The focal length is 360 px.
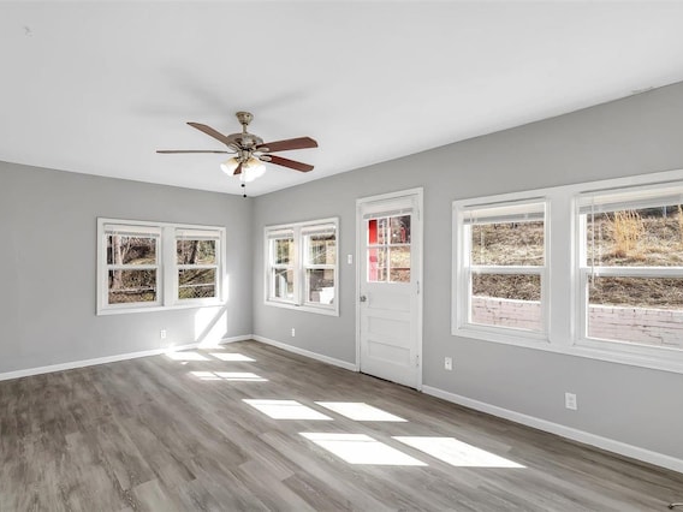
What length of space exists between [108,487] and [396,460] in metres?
1.92

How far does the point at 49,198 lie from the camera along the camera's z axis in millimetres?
4522

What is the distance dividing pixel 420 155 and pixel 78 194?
449 cm

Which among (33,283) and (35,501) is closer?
(35,501)

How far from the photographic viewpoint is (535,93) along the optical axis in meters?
2.66

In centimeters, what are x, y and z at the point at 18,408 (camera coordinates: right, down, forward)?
(-318, 150, 343)

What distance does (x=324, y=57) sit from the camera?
216 cm

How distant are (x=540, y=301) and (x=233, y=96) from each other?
120 inches

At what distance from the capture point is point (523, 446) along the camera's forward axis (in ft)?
9.19

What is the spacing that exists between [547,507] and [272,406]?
2.37m

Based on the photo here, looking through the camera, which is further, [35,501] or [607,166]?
[607,166]

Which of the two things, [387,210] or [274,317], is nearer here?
[387,210]

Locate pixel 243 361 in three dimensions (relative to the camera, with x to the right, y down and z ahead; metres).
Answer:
(-1.41, 1.51, 5.09)

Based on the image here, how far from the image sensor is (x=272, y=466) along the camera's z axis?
251cm

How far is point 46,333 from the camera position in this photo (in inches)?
177

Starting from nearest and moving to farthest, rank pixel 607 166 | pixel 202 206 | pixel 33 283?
pixel 607 166 → pixel 33 283 → pixel 202 206

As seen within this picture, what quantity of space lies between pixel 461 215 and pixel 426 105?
50.0 inches

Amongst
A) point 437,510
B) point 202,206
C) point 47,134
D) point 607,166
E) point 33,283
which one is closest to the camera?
point 437,510

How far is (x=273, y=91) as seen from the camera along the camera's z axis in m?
2.57

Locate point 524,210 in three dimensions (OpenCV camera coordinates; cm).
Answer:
(166, -41, 328)

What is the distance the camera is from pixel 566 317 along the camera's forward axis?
9.80ft

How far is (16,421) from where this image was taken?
10.4 ft

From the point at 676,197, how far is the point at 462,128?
165cm
